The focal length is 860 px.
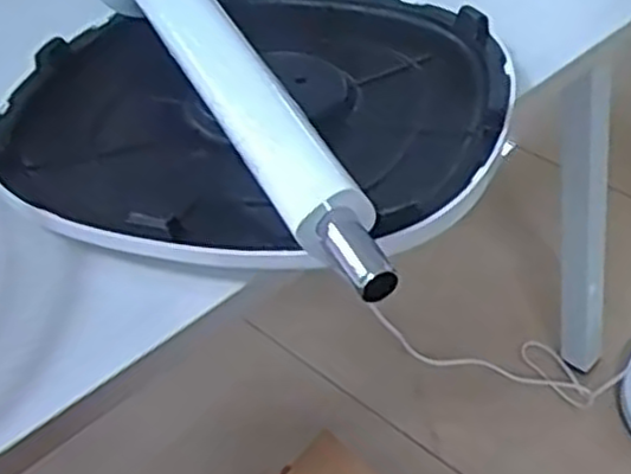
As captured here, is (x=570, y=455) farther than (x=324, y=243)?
Yes

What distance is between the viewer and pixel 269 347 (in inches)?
55.23

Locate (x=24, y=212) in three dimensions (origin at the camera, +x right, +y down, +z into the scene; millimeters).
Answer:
(-183, -16, 554)

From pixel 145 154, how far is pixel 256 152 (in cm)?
16.3

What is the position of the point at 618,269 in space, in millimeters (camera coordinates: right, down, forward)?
(768, 83, 2161)

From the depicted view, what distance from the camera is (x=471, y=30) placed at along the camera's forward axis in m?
0.750

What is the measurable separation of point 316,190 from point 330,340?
943 millimetres

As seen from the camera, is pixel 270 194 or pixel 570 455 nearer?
pixel 270 194

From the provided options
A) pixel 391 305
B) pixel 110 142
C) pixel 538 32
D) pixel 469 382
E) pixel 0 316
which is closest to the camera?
pixel 0 316

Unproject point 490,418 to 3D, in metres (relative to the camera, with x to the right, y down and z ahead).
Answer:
(0.281, 0.291, 1.388)

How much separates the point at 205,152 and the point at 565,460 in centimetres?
93.9

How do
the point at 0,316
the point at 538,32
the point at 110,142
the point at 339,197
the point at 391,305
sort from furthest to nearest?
the point at 391,305 > the point at 538,32 > the point at 110,142 > the point at 0,316 > the point at 339,197

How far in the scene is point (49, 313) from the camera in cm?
55.5

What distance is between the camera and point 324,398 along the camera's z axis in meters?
1.437

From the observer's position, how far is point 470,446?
4.559 feet

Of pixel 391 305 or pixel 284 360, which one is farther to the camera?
pixel 391 305

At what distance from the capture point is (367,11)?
2.624ft

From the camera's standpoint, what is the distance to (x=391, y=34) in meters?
0.785

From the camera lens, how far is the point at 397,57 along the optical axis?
0.760 m

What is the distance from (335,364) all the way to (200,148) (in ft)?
2.703

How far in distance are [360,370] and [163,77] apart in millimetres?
830

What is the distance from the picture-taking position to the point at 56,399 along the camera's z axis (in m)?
0.494

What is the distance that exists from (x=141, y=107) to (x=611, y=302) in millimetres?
1762
